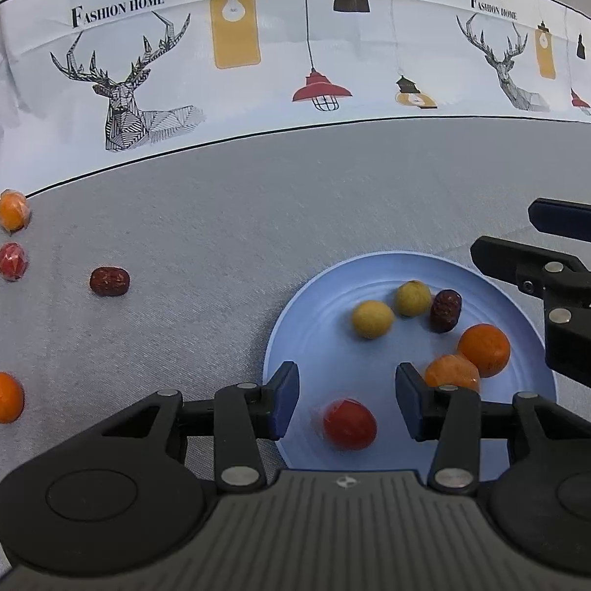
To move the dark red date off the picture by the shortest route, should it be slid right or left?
right

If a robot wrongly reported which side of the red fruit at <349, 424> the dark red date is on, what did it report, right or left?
left

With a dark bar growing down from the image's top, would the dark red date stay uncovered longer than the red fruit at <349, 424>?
no

